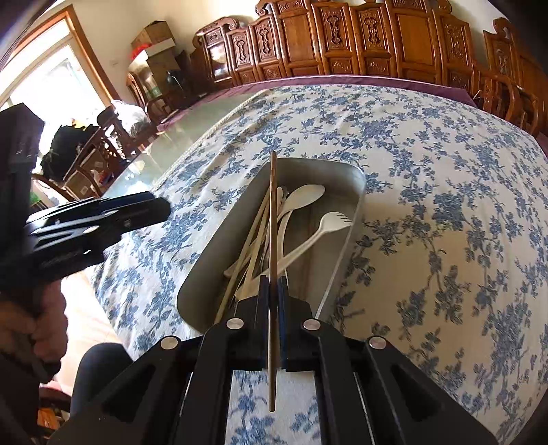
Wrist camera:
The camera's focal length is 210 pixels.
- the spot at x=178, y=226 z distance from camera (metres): 0.316
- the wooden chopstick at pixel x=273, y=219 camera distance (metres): 0.155
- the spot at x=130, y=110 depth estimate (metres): 1.341
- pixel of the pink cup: pink cup not found
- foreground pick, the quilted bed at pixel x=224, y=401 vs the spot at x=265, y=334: not in view
